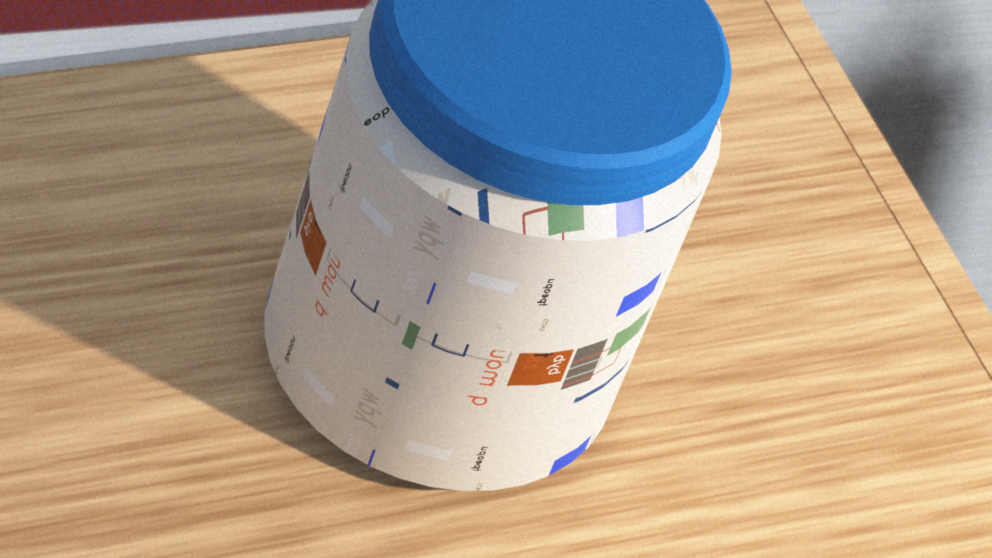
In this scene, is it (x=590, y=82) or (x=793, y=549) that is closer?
(x=590, y=82)

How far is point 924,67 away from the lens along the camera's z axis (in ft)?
5.385

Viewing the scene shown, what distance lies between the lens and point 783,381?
85.7cm

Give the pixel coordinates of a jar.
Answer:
[492,227]

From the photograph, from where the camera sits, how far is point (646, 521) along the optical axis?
2.684ft

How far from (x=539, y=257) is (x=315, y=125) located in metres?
0.140

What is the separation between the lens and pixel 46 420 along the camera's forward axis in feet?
2.606

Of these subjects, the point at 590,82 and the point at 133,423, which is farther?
the point at 133,423

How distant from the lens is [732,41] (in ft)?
3.050

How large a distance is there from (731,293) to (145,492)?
0.160 metres

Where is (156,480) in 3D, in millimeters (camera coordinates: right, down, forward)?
(-72, 43, 791)

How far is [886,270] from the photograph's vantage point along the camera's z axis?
0.889m

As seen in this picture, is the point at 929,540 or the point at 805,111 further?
the point at 805,111

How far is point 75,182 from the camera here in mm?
842

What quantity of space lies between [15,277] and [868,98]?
847mm

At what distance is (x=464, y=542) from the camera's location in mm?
801

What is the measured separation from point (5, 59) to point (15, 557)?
0.756m

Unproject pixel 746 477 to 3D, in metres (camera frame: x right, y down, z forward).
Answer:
(0.056, 0.045, 0.834)
